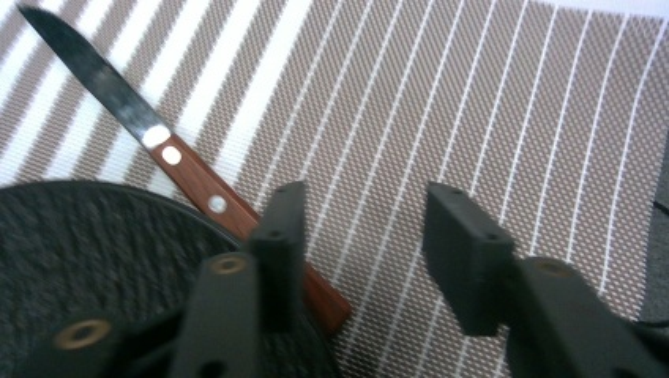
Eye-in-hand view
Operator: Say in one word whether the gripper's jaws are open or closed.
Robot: Open
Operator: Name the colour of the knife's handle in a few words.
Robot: Reddish brown
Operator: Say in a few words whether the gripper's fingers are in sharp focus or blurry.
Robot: Blurry
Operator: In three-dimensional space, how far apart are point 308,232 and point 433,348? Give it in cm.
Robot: 6.1
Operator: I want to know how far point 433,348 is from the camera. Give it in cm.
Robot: 12.1
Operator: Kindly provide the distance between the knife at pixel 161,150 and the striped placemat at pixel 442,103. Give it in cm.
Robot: 11.4
